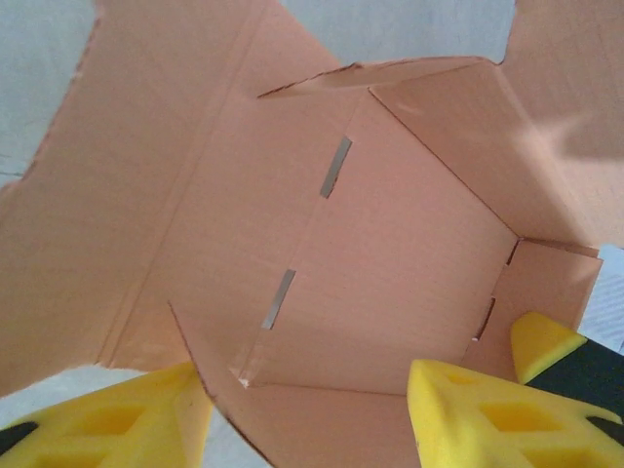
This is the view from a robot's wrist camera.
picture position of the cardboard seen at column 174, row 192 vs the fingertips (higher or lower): higher
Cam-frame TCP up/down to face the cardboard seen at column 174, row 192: up
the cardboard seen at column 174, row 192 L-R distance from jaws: left 3.8 cm
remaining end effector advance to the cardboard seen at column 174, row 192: 3.5 cm
